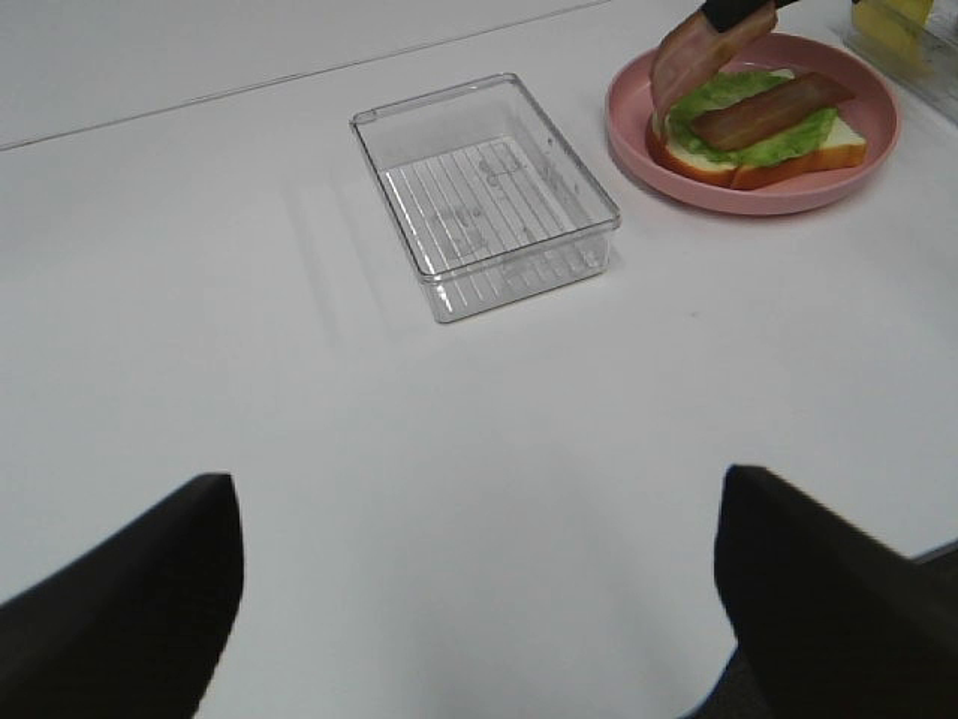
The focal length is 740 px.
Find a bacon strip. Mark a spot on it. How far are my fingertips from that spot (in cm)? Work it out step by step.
Where the fingertips would meet: pixel (475, 521), depth ≈ 12.1 cm
Bacon strip: pixel (767, 113), depth ≈ 54.1 cm
Forward = object depth - fingertip depth = 54.1 - 12.1 = 42.0 cm
Right of the fingertips ≈ 21.1 cm
Down from the fingertips ≈ -18.7 cm
Total distance = √(forward² + right² + down²) = √(42.0² + 21.1² + (-18.7)²) = 50.6 cm
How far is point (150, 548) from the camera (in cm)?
9.1
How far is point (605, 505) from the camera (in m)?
0.39
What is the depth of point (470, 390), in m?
0.44
